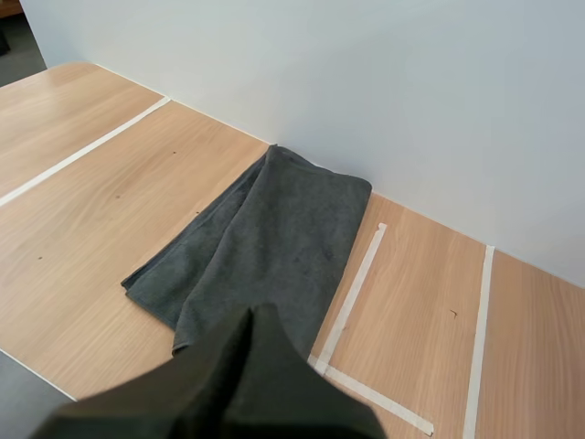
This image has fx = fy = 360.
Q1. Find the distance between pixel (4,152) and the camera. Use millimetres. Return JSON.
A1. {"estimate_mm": 498}

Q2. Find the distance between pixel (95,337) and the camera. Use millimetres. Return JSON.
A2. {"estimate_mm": 361}

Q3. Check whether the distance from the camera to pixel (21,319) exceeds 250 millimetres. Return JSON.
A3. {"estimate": true}

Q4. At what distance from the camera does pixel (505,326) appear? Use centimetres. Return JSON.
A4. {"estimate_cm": 45.6}

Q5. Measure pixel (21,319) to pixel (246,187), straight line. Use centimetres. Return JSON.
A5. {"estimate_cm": 30.7}

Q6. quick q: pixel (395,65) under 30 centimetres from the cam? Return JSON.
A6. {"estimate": false}

